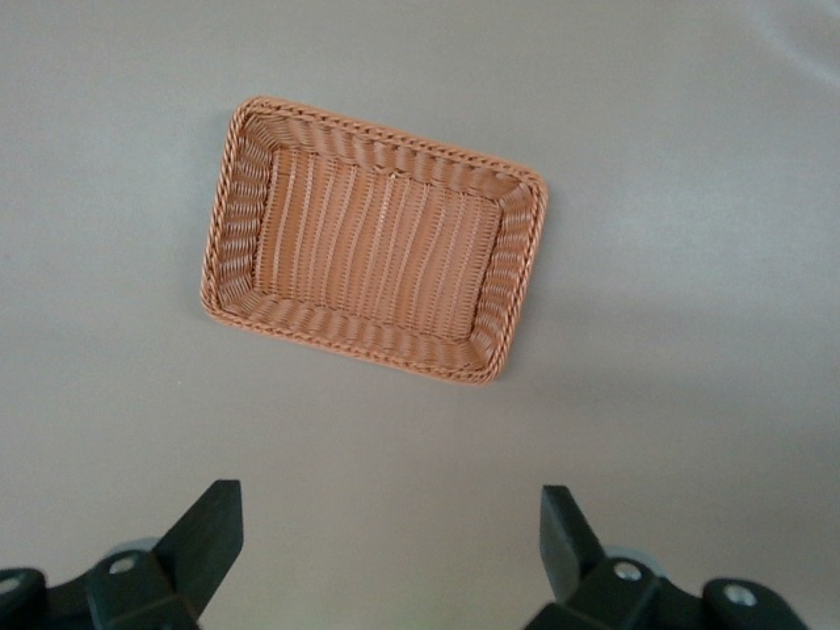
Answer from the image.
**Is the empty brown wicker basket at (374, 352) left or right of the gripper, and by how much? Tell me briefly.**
Should be 4.6 centimeters to the left.

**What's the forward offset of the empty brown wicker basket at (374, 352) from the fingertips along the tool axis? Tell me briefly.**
Approx. 40.4 centimeters.

